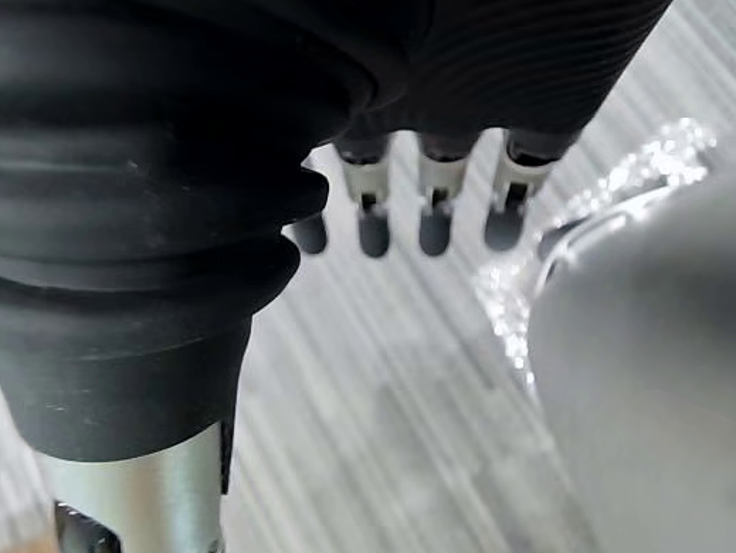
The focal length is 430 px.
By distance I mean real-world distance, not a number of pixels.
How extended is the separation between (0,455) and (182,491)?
1118 millimetres

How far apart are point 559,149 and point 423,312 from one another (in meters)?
0.522

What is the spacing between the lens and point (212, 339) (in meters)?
0.072

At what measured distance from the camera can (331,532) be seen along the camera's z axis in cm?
70.6

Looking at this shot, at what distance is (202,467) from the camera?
0.275 feet

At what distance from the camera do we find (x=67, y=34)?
42 millimetres

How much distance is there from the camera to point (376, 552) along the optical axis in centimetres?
67.5

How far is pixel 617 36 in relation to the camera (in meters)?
0.082

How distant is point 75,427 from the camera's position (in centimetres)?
6.8

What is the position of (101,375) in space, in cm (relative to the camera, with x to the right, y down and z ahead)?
(-4.0, 1.5, 6.5)

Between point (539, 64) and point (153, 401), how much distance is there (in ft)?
0.306

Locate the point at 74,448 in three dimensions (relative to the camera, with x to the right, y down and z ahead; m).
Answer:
(-0.048, 0.028, 0.069)

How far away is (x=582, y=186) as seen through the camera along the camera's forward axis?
0.569 meters

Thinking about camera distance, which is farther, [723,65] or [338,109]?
[723,65]

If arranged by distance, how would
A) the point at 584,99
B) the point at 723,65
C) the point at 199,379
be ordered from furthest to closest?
the point at 723,65, the point at 584,99, the point at 199,379

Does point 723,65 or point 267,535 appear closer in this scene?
point 723,65

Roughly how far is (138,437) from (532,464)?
631 mm

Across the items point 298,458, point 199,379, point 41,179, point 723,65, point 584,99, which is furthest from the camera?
point 298,458

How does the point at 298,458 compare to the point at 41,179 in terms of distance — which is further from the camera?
the point at 298,458

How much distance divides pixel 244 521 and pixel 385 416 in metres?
0.355

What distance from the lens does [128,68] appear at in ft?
0.148

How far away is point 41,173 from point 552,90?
0.095 metres

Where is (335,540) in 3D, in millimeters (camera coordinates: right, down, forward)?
(-54, 442, 703)
